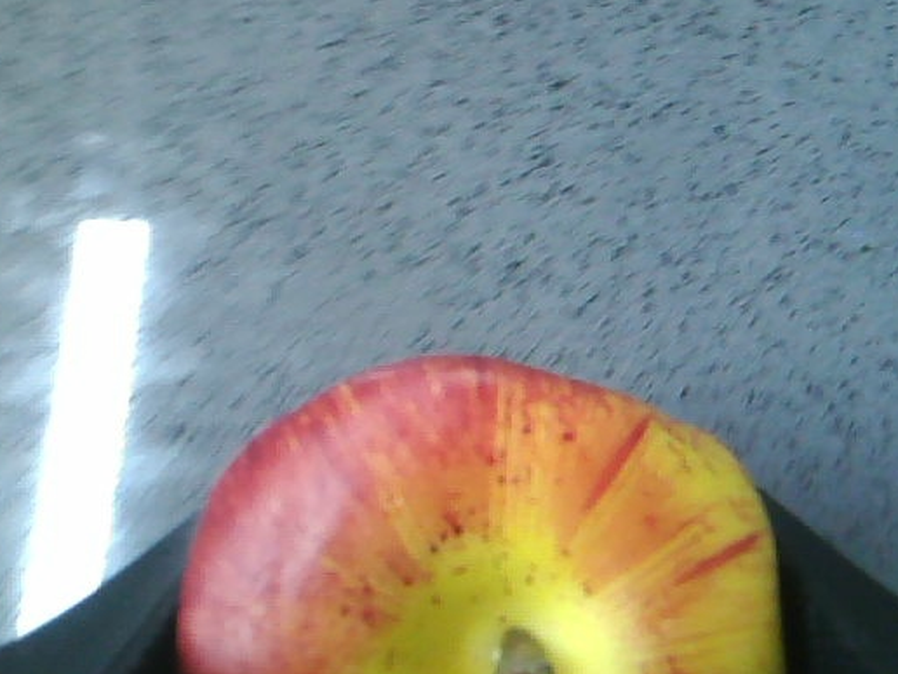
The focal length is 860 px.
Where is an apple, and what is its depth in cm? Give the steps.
Location: (474, 566)
Edges: (188, 566), (775, 566)
Apparent size = 775 - 188 = 587 px
Physical size ≈ 6.4 cm
Distance = focal length × physical size / apparent size = 860 × 6.4 / 587 = 9.4 cm
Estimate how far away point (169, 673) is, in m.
0.09
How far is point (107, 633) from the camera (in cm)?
8.6
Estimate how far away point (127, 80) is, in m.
0.22
